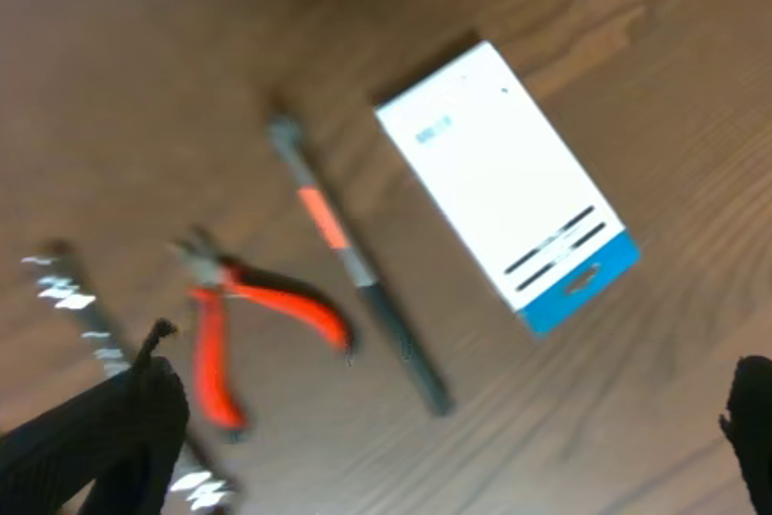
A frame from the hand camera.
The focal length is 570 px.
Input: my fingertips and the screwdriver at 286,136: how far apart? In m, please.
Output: Something like 0.253 m.
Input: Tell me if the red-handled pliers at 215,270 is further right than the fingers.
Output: No
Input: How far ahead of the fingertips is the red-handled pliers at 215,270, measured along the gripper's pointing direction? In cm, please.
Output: Roughly 19.0 cm.
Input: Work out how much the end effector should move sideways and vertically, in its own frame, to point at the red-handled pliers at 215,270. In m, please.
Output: It's 0.128 m left and 0.094 m down in the gripper's frame.
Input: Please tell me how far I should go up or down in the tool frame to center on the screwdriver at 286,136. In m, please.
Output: The gripper's vertical error to the screwdriver at 286,136, expressed in its own frame, is 0.032 m down.
